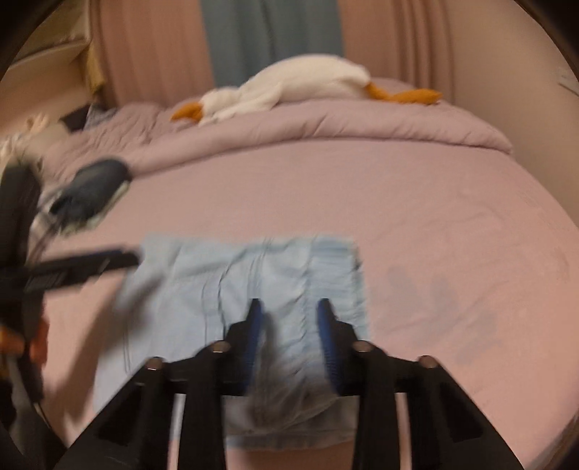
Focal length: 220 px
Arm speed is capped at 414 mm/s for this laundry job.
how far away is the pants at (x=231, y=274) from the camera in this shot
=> I'd say 17.4 centimetres.
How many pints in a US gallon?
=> There are 8 US pints in a US gallon.
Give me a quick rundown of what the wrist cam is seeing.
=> A light grey-blue garment is lying on a bed, right by the black gripper fingers. Farther back there's a white plush-looking item with orange ends, and some dark items sit off to the left. Another dark device, out of focus, pokes in from the left edge.
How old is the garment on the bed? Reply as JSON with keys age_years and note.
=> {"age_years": null, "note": "can't tell the garment's age from a photo"}
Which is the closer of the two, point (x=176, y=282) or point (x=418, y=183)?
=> Point (x=176, y=282) is closer.
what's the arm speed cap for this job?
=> 414 mm/s
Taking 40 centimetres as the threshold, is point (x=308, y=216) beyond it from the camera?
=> No.
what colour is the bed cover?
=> Dusty pink
